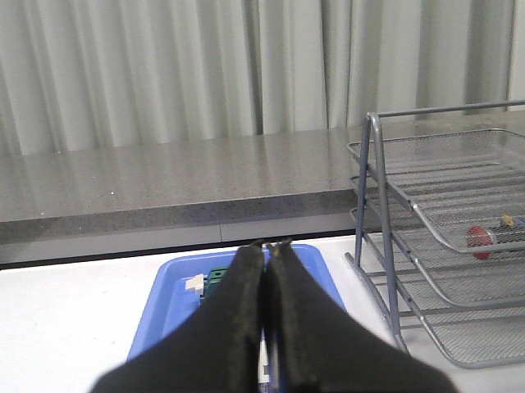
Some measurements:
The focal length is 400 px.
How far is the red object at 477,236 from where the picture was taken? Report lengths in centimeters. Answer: 42.3 centimetres
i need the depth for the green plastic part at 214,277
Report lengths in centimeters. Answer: 57.5 centimetres
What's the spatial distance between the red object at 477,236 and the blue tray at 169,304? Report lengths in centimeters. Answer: 41.9 centimetres
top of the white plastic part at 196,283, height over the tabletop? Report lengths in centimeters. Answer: 4.4 centimetres
